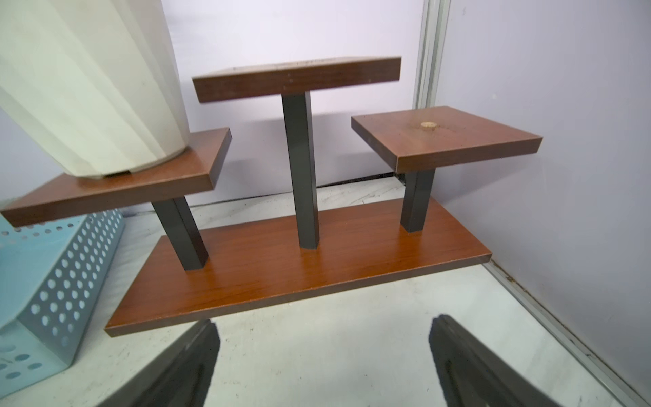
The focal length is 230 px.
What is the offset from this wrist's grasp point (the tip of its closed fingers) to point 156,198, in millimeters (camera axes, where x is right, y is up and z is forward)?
(-139, 51, 96)

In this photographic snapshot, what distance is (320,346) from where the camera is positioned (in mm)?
234

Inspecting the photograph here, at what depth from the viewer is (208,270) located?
0.31 metres

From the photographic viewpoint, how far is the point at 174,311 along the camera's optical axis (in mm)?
260

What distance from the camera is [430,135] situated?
241mm

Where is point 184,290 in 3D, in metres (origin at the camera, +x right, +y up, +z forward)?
(-0.171, -0.106, 0.284)

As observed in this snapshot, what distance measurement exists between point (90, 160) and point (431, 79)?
1.653ft

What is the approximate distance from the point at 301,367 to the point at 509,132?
0.996ft

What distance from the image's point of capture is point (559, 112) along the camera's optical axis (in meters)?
0.25

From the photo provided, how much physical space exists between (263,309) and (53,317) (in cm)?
20.1

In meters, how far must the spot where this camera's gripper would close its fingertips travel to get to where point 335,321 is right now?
0.18

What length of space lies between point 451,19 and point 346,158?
27.9 centimetres

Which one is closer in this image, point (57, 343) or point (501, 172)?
point (57, 343)

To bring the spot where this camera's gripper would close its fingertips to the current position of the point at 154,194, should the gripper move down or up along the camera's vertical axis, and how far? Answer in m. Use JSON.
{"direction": "up", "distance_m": 0.054}

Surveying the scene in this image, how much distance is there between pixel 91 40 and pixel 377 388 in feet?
1.09

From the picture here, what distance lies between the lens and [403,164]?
20.7 centimetres

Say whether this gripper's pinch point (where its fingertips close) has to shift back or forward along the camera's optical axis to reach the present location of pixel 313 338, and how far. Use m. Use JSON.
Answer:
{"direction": "forward", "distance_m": 0.146}

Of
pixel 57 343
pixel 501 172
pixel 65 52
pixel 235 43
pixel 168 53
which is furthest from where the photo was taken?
pixel 235 43

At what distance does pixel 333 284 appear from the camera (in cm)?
27.8

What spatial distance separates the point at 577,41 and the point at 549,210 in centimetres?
16.3

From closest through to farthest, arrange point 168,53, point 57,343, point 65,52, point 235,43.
1. point 65,52
2. point 168,53
3. point 57,343
4. point 235,43

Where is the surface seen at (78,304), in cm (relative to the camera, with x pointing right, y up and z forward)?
(-27.8, -11.3, 26.1)

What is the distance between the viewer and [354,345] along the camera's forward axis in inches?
9.15

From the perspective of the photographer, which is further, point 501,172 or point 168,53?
point 501,172

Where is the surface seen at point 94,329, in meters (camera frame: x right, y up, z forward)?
(-0.265, -0.142, 0.266)

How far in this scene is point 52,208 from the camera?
177mm

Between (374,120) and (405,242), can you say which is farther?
(405,242)
